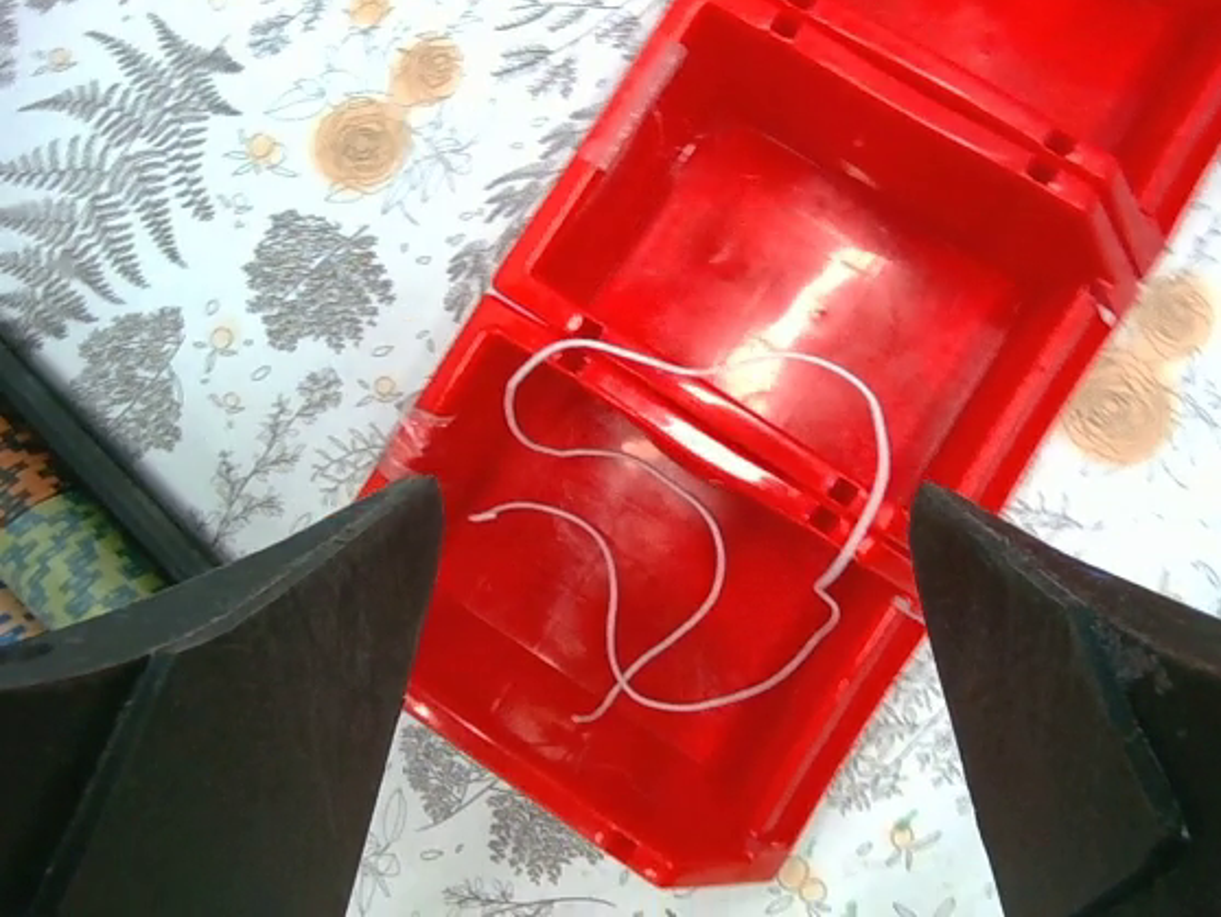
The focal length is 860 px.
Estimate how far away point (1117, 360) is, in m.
0.32
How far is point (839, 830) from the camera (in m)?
0.32
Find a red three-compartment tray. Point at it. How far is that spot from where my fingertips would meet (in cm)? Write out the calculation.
Where the fingertips would meet: pixel (675, 503), depth ~ 14.9 cm
Red three-compartment tray: pixel (911, 134), depth ~ 26.6 cm
Ahead = object depth - fingertip depth = 26.6 - 14.9 = 11.7 cm
Right of the fingertips ~ 7.2 cm
Down from the fingertips ~ -10.0 cm
Distance = sqrt(ahead**2 + right**2 + down**2) = sqrt(11.7**2 + 7.2**2 + (-10.0)**2) = 17.0 cm
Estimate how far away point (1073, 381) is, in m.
0.29
